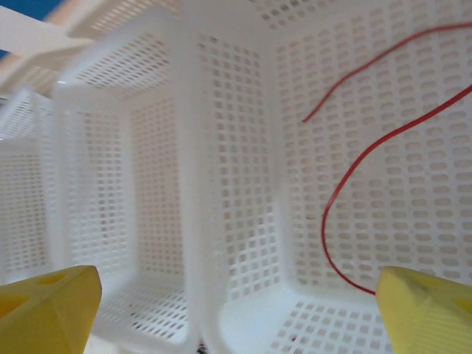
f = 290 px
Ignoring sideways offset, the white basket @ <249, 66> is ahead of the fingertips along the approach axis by 0.23 meters.
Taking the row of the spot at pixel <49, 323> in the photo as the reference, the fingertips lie above it.
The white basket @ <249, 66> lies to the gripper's right.
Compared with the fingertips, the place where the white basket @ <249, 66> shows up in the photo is higher.
